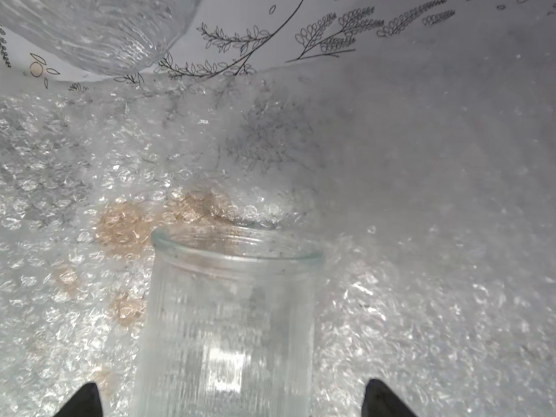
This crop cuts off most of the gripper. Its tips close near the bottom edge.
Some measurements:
The lateral correction needed for the bubble wrap near <498, 164> is to the right.
The remaining forward travel before the fingers are even with the bubble wrap near <498, 164> is 8 cm.
In the gripper's camera frame, the direction toward the bubble wrap near <498, 164> is up.
